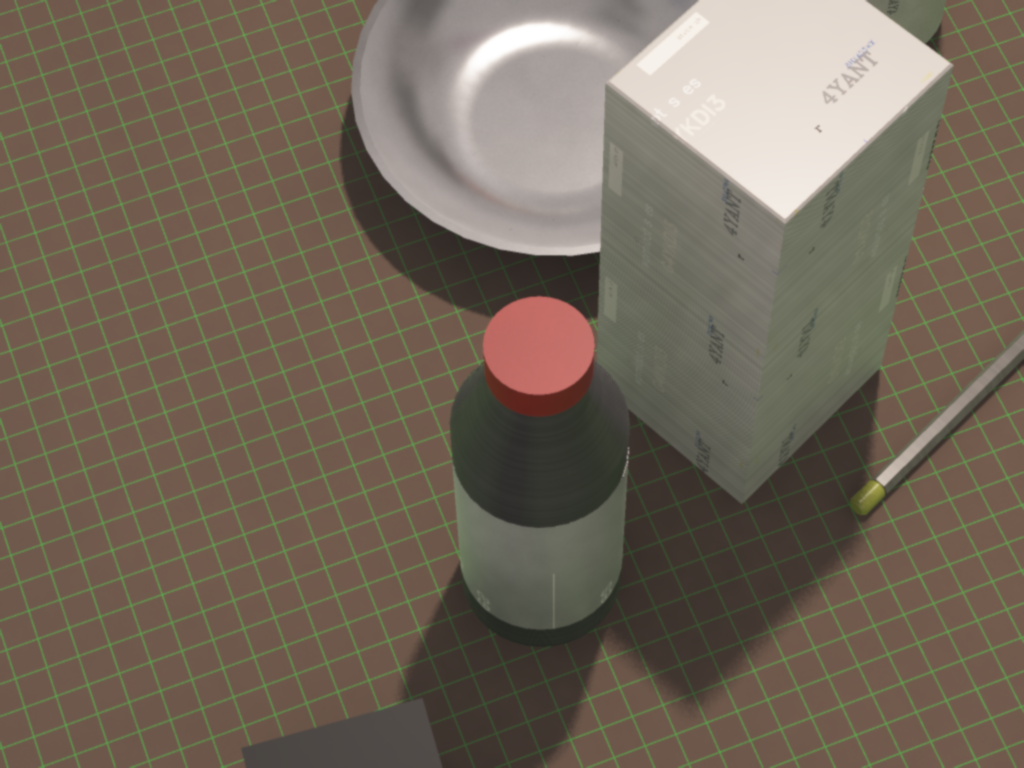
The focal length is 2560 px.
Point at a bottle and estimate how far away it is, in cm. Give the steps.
Pixel: (540, 477)
Endpoints: (453, 472), (626, 472)
Apparent size = 626 - 453 = 173 px
True size ≈ 5.0 cm
Distance = focal length * true size / apparent size = 2560 * 5.0 / 173 = 74.0 cm
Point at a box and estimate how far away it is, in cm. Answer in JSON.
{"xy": [759, 220], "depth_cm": 68.8}
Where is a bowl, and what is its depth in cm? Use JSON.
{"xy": [499, 110], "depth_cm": 90.4}
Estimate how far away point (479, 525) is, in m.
0.75
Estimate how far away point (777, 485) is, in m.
0.84
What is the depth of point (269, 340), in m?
0.87
